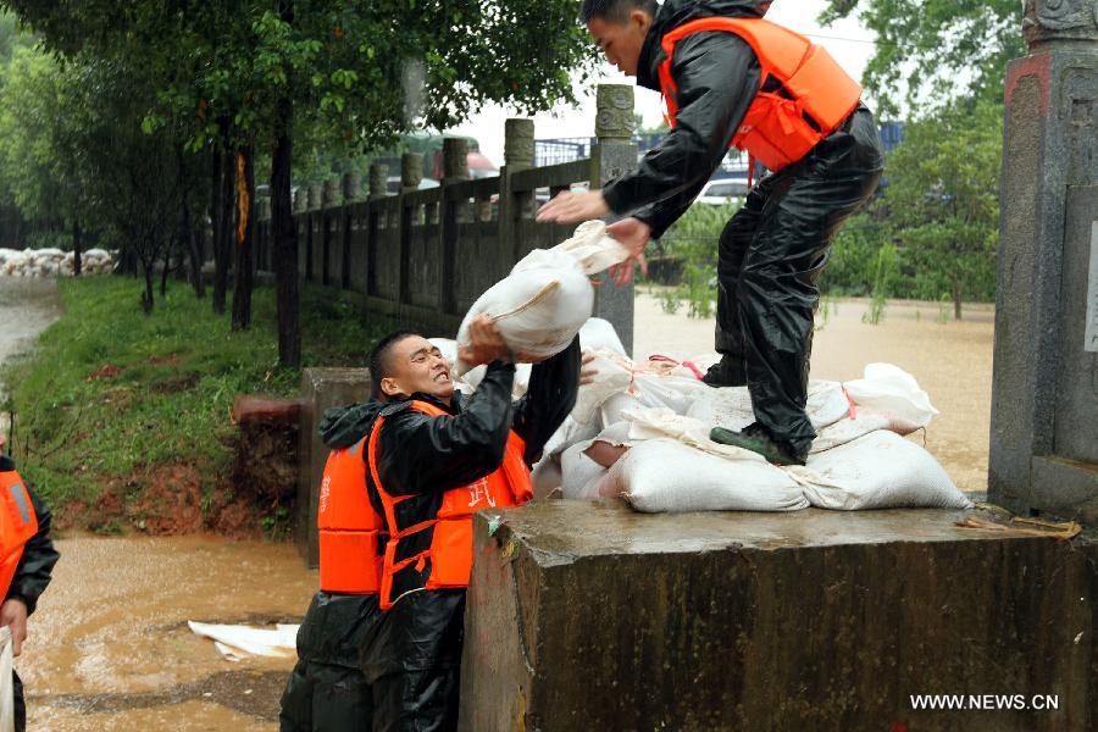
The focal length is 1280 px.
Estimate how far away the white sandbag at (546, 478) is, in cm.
490.2
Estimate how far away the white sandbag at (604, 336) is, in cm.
539.1
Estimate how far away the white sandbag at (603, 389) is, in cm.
466.0
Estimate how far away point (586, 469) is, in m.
4.52
